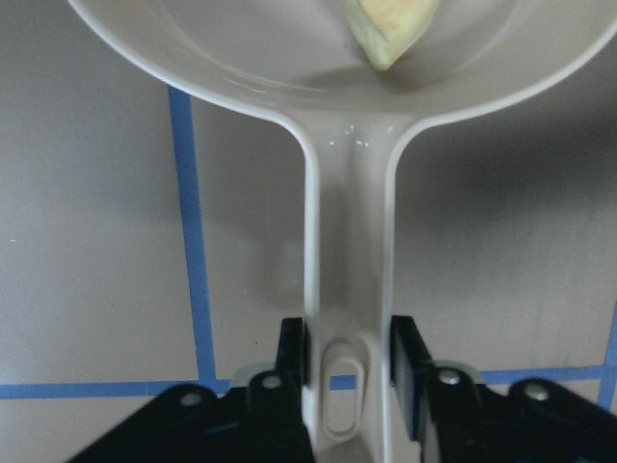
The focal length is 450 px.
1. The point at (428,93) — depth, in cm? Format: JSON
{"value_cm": 19.7}
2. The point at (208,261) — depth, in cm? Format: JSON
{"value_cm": 23.9}
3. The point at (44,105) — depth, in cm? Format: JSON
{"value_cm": 21.2}
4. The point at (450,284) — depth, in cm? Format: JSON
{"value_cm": 24.8}
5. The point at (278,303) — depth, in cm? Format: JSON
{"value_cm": 24.7}
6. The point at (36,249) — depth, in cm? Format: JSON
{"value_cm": 23.3}
